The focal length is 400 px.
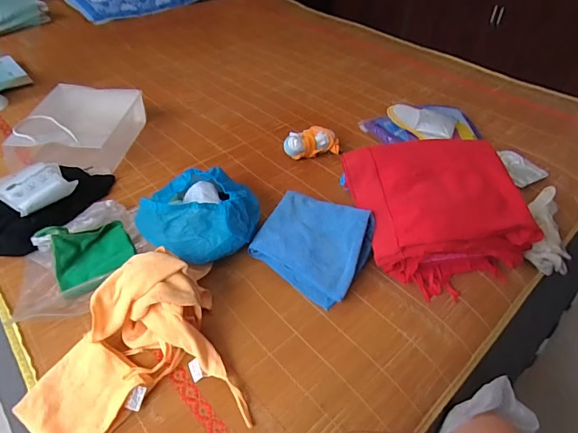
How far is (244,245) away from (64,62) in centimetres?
101.8

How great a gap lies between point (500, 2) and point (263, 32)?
119.3cm

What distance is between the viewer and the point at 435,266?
670 millimetres

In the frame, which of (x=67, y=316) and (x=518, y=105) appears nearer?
(x=67, y=316)

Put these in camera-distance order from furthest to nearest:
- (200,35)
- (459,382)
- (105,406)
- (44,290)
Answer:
(200,35) → (44,290) → (459,382) → (105,406)

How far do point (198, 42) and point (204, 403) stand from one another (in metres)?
1.299

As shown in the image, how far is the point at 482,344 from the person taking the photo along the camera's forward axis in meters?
0.625

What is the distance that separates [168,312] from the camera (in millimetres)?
516

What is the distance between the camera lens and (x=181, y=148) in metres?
0.939

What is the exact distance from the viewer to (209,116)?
3.457ft

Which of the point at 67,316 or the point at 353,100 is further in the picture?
the point at 353,100

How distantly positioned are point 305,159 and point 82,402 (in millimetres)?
626

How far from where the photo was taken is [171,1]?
5.685 feet

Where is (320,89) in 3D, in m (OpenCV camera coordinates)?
(0.093, -0.378, 1.195)

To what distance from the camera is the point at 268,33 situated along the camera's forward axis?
61.03 inches

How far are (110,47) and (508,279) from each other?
1.380 meters

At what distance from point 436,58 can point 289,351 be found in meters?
1.229

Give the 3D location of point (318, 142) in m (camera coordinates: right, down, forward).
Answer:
(0.067, -0.167, 0.898)

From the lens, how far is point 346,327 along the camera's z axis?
0.599 meters

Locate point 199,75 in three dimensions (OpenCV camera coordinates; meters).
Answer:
(-0.281, -0.440, 1.248)

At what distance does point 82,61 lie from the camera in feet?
4.168

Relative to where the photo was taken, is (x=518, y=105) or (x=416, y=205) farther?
(x=518, y=105)

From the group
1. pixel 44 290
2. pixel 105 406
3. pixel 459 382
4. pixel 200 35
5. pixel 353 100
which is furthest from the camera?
pixel 200 35
